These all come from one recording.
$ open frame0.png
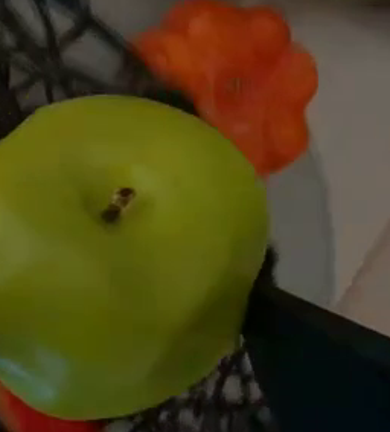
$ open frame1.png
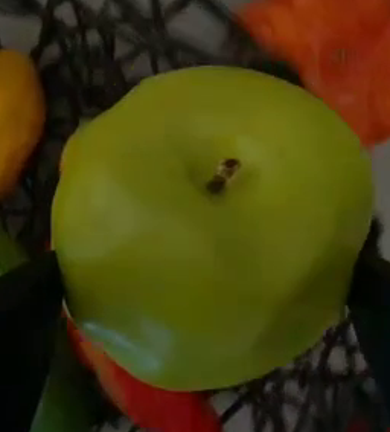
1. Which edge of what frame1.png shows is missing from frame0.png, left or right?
left
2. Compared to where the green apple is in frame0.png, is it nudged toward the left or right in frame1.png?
right
